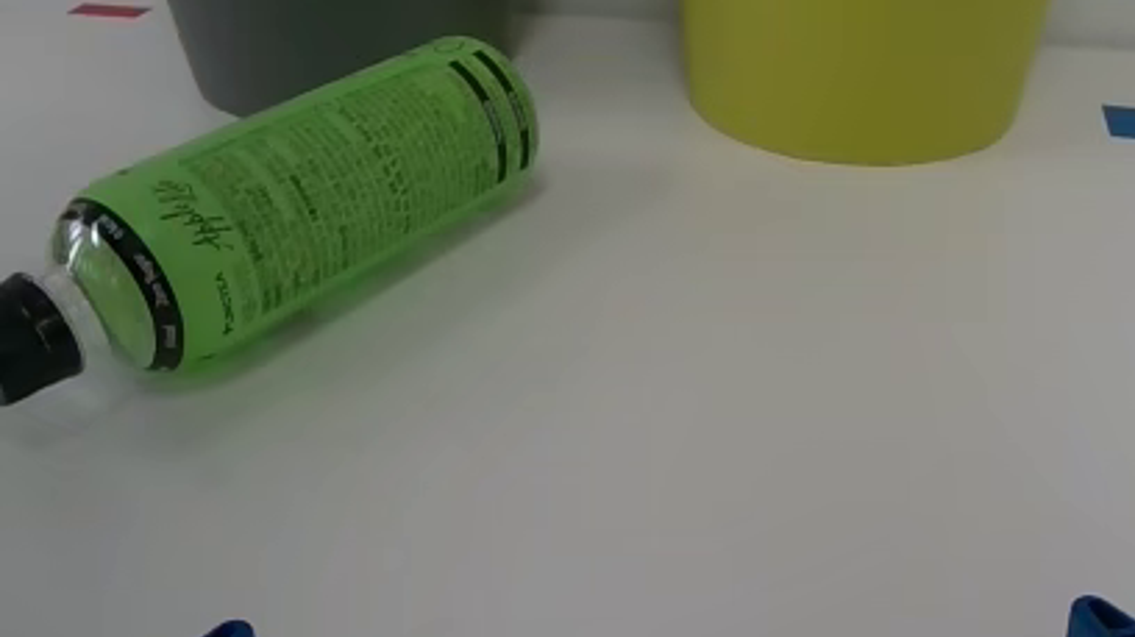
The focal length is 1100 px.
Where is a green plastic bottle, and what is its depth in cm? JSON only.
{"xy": [201, 251], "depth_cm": 31.0}
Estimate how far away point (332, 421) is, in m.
0.33
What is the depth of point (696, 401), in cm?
33.4
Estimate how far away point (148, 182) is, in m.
0.31
